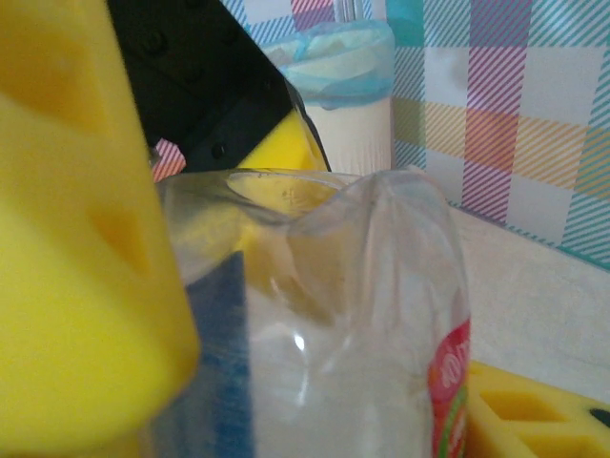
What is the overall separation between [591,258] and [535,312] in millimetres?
150

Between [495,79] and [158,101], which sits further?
[495,79]

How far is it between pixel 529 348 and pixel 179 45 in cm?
44.2

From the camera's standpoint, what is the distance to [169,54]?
10.3 cm

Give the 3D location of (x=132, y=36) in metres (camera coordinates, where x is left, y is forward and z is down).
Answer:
(0.042, 0.093, -0.049)

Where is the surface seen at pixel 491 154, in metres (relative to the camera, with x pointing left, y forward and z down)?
(-0.296, 0.578, -0.118)

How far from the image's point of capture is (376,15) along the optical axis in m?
0.669

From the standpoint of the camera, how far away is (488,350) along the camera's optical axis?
1.330 ft

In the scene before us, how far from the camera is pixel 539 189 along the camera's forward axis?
0.530 m

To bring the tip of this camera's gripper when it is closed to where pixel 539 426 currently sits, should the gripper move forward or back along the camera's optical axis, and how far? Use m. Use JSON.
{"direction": "back", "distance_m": 0.035}

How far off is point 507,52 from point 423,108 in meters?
0.180

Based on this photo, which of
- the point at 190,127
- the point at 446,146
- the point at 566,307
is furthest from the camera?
the point at 446,146

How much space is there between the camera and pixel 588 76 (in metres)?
0.426

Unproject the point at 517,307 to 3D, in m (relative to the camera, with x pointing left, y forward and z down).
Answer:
(-0.260, 0.446, 0.093)

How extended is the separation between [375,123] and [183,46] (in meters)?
0.394

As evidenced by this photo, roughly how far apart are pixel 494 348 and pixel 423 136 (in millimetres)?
415

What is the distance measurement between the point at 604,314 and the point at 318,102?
0.395 meters

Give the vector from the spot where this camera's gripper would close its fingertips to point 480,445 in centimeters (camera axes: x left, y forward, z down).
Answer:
(-2.6, -3.6, -0.2)

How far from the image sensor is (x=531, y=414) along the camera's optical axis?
0.225 feet

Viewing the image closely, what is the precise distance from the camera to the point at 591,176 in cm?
46.4

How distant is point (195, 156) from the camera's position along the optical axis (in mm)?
131

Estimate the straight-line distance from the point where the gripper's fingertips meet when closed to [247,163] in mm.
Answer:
68

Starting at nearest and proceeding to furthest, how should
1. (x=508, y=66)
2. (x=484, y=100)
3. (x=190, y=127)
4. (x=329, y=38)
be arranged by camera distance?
(x=190, y=127)
(x=508, y=66)
(x=484, y=100)
(x=329, y=38)

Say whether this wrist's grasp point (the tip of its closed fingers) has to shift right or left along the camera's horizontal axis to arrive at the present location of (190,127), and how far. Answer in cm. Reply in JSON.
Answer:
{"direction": "left", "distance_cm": 4.0}

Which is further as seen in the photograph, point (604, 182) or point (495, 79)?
point (495, 79)

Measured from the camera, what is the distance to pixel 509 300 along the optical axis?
0.458m

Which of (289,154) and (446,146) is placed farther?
(446,146)
